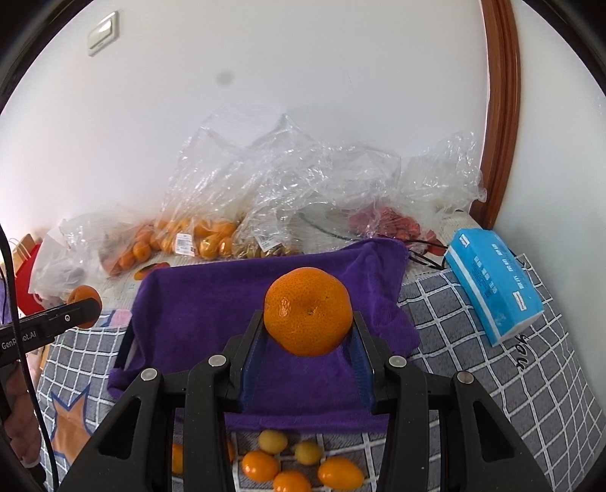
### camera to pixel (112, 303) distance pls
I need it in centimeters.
Roughly 30.7 centimeters.

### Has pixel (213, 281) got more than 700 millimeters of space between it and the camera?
No.

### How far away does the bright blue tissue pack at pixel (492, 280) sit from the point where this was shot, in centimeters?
I'd estimate 20.9 centimeters.

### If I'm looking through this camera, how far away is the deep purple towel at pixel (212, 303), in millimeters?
It's about 299 millimeters away.

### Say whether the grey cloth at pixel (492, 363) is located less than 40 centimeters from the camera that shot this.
Yes.

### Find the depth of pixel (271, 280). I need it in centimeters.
About 31.5 centimeters from the camera.

